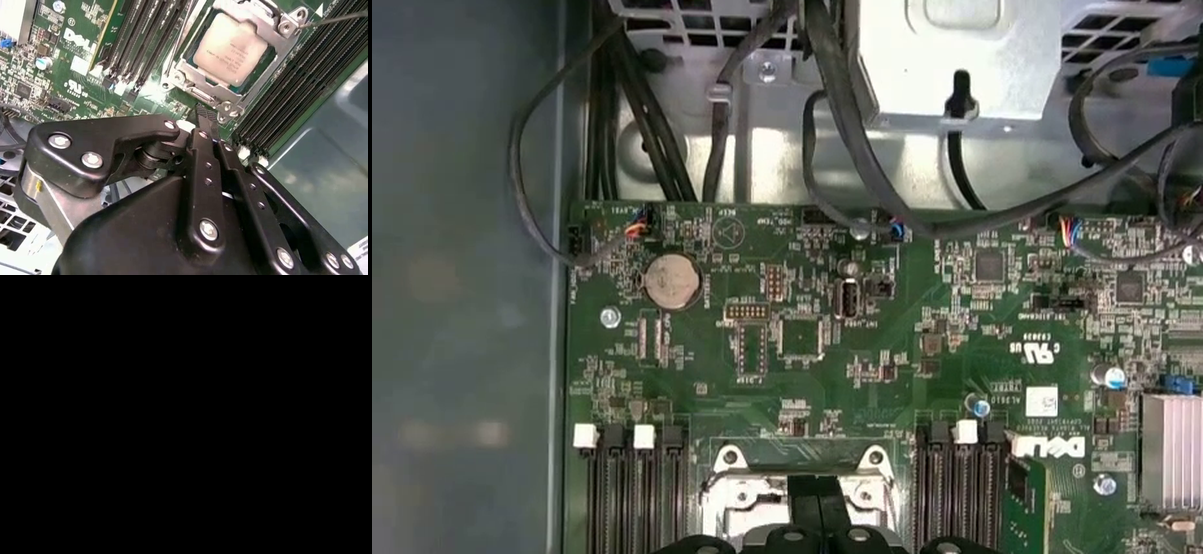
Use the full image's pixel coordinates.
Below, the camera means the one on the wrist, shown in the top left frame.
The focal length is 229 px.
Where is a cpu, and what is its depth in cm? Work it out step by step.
Location: (232, 48)
Endpoints: (205, 33), (255, 64)
Size in pixels = √((255 − 205)² + (64 − 33)²) = 59 px
True size ≈ 4.3 cm
Distance = focal length × true size / size in pixels = 229 × 4.3 / 59 = 16.7 cm
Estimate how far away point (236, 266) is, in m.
0.064
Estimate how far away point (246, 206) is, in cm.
8.3
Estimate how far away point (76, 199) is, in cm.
6.7
